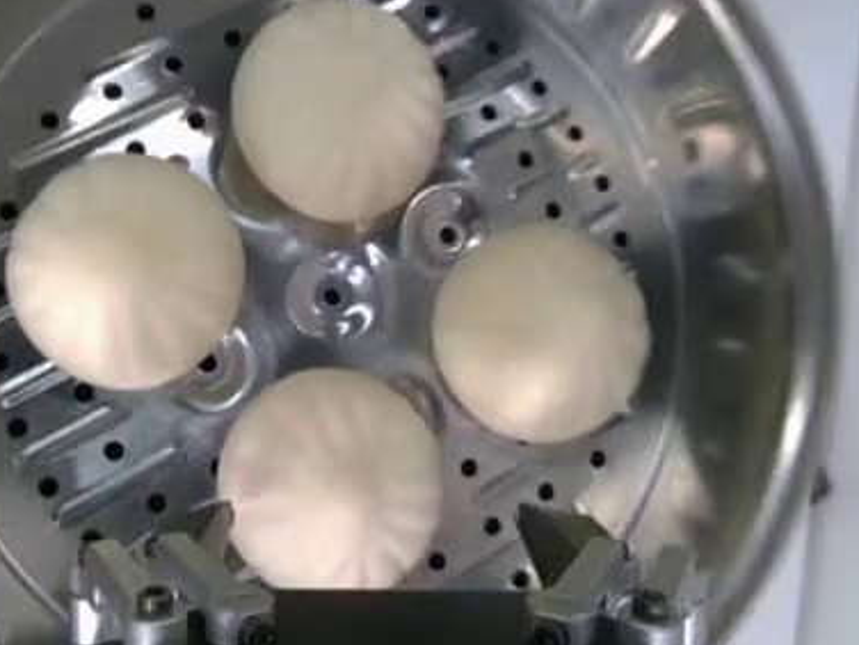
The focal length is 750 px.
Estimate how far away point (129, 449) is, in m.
0.262
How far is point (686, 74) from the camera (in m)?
0.250
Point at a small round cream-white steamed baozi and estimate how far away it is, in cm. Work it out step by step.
Location: (129, 266)
Edge pixels: (43, 189), (207, 352)
Apparent size = sqrt((207 - 43)^2 + (352 - 189)^2) = 231 px
Real size ≈ 7.1 cm
Distance from the camera = focal length * real size / apparent size = 750 * 7.1 / 231 = 23.1 cm
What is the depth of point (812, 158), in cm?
23.0
